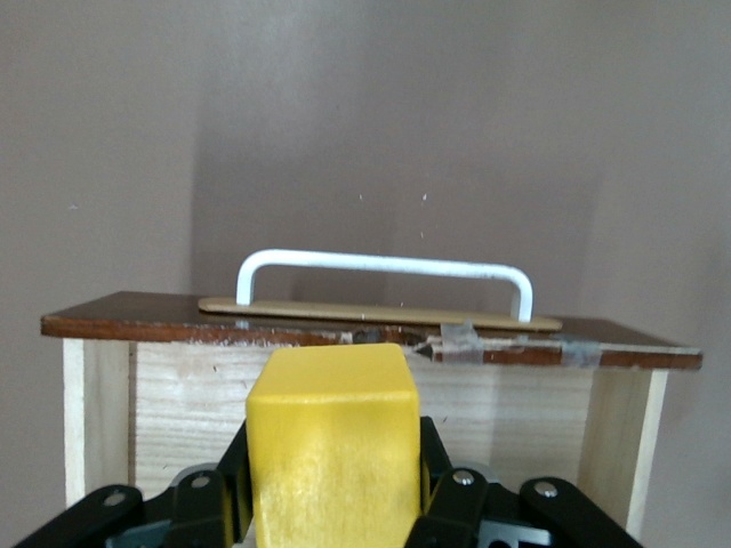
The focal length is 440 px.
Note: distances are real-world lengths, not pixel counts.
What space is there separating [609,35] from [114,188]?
43.4 centimetres

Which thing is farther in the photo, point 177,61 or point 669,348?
point 177,61

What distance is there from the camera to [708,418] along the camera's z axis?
1.495 ft

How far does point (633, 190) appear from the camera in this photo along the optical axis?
15.76 inches

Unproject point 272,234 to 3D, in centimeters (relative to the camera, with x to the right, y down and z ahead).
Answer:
(-8.2, -3.5, 37.8)

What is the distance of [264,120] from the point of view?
360mm

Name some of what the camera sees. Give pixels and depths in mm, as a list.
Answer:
- yellow block (331, 444): 123 mm

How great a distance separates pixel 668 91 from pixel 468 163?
0.622ft

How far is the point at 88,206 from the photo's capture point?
0.360 meters

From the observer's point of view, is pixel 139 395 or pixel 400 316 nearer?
pixel 400 316

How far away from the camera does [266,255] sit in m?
0.234

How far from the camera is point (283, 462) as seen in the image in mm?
123

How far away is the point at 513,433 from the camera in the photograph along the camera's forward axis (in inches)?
11.61

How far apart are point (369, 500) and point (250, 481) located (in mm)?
40

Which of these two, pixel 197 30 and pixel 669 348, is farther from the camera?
pixel 197 30

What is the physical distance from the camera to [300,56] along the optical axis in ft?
1.159

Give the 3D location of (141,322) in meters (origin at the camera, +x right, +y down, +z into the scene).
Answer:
(-0.103, 0.021, 0.199)

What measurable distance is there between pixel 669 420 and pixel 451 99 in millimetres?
391
